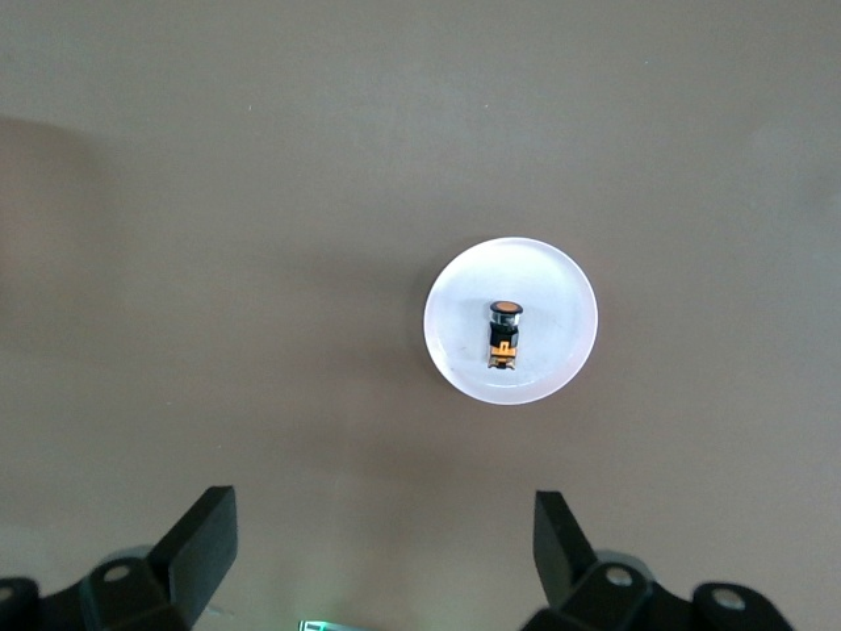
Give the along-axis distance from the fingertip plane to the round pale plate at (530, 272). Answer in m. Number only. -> 0.387
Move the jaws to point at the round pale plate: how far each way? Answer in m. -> 0.128 right, 0.063 up
